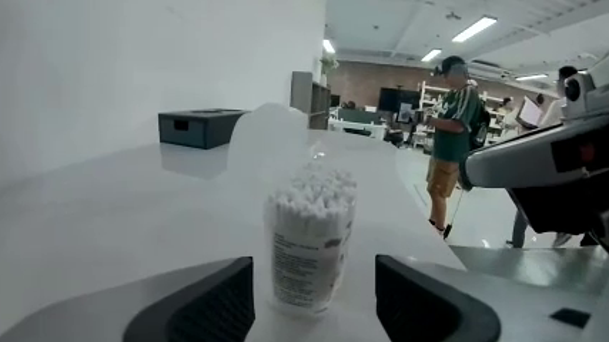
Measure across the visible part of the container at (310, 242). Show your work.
Physical size ≈ 3.6 cm
Edge pixels: (270, 231), (348, 238)
Apparent size = √((348 - 270)² + (238 - 231)²) = 78 px
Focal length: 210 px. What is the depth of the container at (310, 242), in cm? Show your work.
Depth = focal length × physical size / apparent size = 210 × 3.6 / 78 = 9.7 cm
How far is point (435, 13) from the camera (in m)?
2.83
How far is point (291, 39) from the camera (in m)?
1.20
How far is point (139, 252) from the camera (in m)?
0.13
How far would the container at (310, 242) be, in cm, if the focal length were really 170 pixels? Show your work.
Depth = focal length × physical size / apparent size = 170 × 3.6 / 78 = 7.8 cm
